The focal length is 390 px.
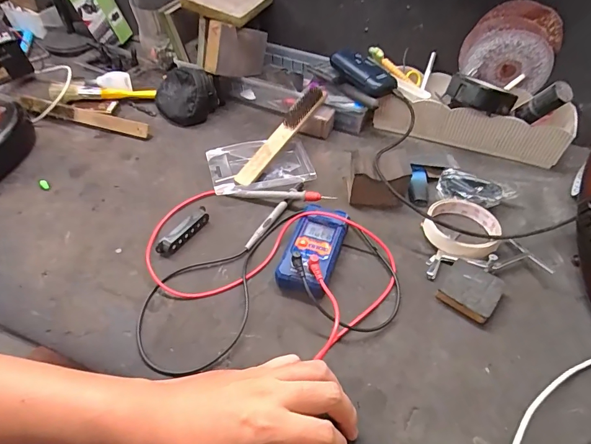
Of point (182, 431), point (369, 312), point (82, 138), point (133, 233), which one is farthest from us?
point (82, 138)

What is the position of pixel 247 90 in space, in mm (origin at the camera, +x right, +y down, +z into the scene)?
(-81, -220, 674)

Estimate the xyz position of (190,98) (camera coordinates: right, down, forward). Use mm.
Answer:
(-160, -187, 610)

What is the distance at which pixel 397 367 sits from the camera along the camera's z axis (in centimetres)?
37.2

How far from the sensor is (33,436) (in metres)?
0.286

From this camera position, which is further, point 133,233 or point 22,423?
point 133,233

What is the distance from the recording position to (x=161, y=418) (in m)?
0.292

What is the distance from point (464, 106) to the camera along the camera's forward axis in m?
0.564

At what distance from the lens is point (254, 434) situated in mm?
271

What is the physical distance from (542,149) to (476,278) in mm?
266

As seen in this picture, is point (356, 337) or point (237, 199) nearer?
point (356, 337)

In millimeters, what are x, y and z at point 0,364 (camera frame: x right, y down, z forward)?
(-238, 116, 313)

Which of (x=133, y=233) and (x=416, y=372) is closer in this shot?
(x=416, y=372)

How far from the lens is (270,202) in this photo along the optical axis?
0.514 metres

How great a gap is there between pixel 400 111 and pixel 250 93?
25.2cm

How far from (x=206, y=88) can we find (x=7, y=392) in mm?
476

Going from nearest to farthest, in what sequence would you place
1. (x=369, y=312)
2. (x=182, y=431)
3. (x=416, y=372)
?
(x=182, y=431) < (x=416, y=372) < (x=369, y=312)

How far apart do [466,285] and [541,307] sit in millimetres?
84

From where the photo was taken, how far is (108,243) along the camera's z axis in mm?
471

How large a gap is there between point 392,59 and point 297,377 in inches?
21.46

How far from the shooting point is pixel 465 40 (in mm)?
590

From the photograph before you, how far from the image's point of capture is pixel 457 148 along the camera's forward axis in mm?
610

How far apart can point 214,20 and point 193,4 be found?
0.047 m
